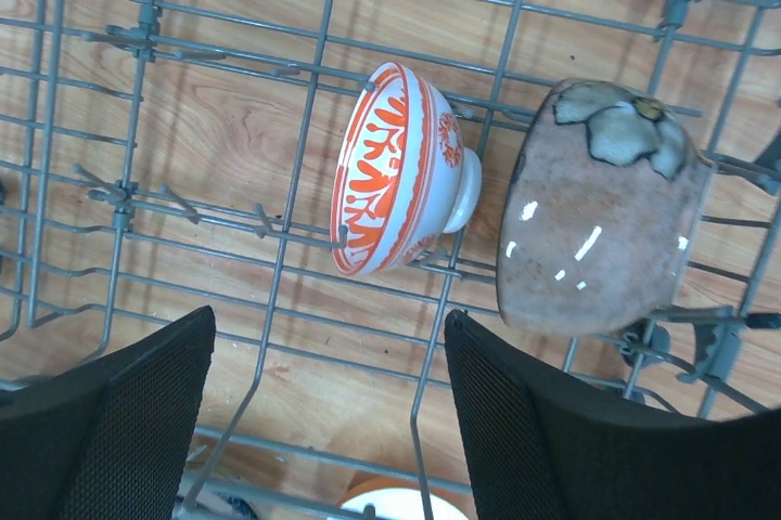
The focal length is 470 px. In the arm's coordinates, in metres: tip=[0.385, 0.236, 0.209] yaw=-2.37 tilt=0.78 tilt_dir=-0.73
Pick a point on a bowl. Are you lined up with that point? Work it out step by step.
Bowl: pixel (407, 186)
Spot straight below the gripper: (347, 279)
Offset right in the picture ≈ 0.027 m
Offset up in the picture ≈ 0.045 m
Picture right, in the arm's axes = (cos(yaw), sin(yaw)) = (cos(-2.37), sin(-2.37)) = (-0.717, -0.697)
Picture up, in the arm's axes = (-sin(yaw), cos(yaw)) = (0.697, -0.717)
Move = offset right × picture right + offset up × picture up = 0.027 × (-0.717, -0.697) + 0.045 × (0.697, -0.717) = (0.012, -0.051) m
New position = tip + move = (0.385, 0.236) + (0.012, -0.051) = (0.397, 0.185) m
Length of the move = √(0.012² + (-0.051)²) = 0.052 m
Lined up (within 0.02 m)? 0.052 ≥ 0.02, so no
